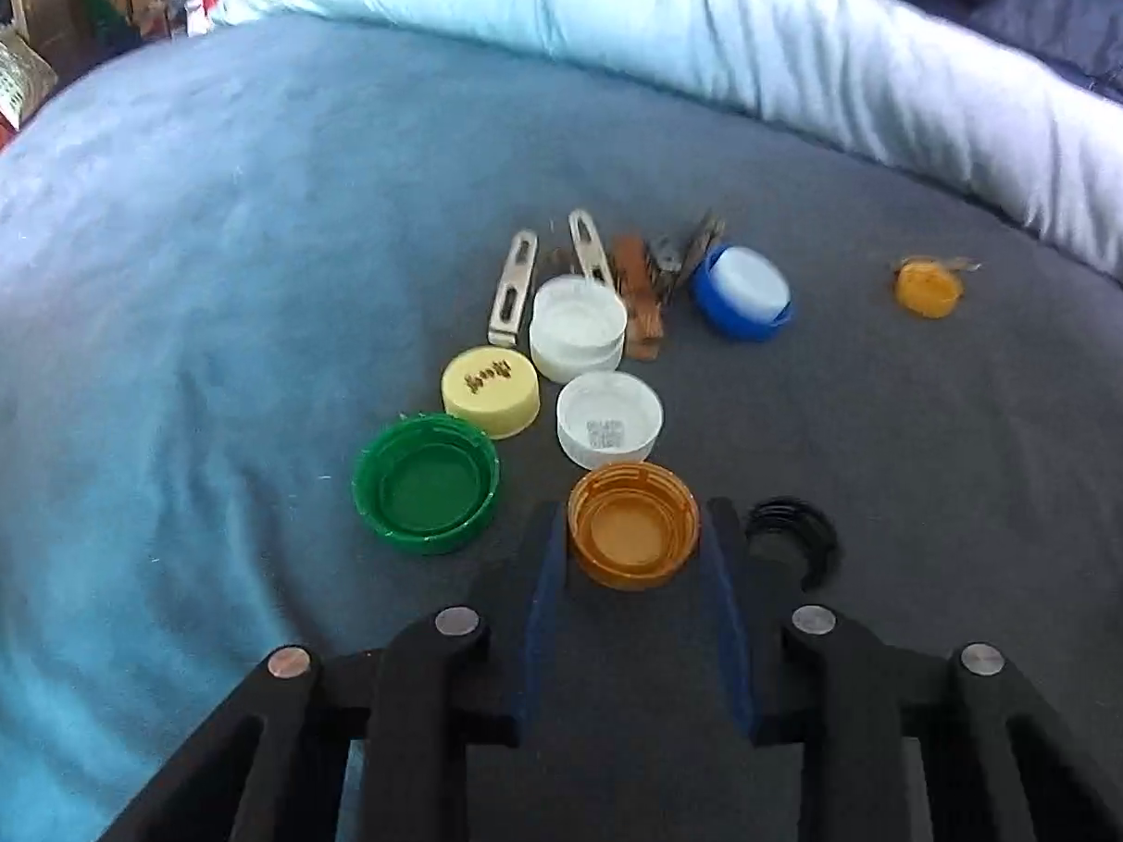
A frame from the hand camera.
Nearer to camera: the yellow cap seen at [489, 392], or the rolled light quilt seen at [815, 52]? Answer: the yellow cap
Does the width of the blue cap seen at [743, 291] exceed 2cm? Answer: yes
Estimate how far the green cap seen at [425, 497] lies from the blue cap seen at [743, 291] in the physical scene. Answer: about 12.4cm
I'm wondering how far the orange cap seen at [631, 538] is from the yellow cap seen at [489, 392]. Answer: about 6.5cm
